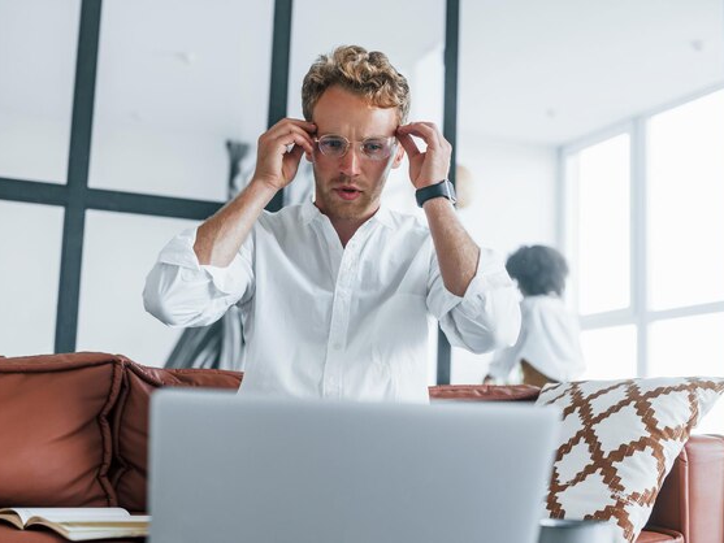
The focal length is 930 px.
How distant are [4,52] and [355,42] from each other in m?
1.23

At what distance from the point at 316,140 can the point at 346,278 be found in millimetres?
267

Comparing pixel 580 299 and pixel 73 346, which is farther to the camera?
pixel 580 299

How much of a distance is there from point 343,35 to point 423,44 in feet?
1.08

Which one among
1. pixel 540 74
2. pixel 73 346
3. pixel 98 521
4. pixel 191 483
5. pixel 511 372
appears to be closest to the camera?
pixel 191 483

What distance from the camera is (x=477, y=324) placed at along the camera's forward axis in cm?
166

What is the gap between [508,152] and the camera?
7929 mm

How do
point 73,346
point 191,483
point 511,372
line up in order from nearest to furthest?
1. point 191,483
2. point 73,346
3. point 511,372

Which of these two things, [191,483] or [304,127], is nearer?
[191,483]

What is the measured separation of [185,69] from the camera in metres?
3.29

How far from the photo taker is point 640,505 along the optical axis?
1.78 m

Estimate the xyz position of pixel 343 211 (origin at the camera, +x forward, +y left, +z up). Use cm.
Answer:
(180, 3, 12)

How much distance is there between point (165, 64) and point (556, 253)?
2.33m

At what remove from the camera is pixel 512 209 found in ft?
25.7

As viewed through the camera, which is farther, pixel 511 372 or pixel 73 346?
pixel 511 372

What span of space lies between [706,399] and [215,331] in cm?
171

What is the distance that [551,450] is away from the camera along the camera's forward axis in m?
0.73

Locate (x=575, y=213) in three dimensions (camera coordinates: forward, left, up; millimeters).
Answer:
(7935, -1816, 493)

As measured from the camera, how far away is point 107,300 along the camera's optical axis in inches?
120

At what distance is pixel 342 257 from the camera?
1797mm

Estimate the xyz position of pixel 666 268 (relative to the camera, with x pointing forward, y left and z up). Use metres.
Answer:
(6.89, -2.25, 0.02)

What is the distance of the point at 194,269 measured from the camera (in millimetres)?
1637

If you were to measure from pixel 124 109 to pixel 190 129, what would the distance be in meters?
0.24
